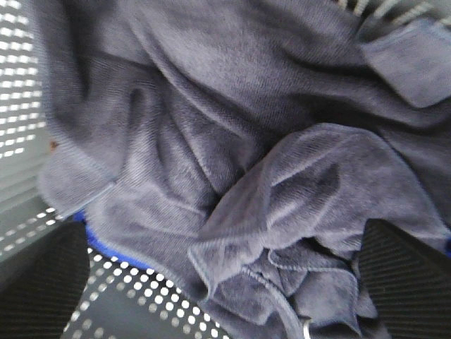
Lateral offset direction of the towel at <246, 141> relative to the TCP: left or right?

The towel at <246, 141> is positioned to the gripper's right.

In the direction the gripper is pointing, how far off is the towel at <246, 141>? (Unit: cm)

Counting only the direction the gripper points, the towel at <246, 141> is ahead of the jaw tips by 10.4 centimeters.

